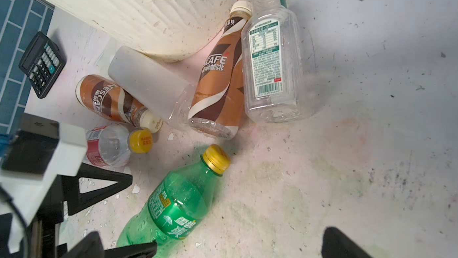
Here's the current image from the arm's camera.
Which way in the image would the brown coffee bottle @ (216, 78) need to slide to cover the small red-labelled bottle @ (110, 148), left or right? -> left
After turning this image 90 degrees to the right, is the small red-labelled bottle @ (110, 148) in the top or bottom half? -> top
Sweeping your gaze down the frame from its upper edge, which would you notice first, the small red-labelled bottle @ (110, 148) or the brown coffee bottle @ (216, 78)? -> the brown coffee bottle
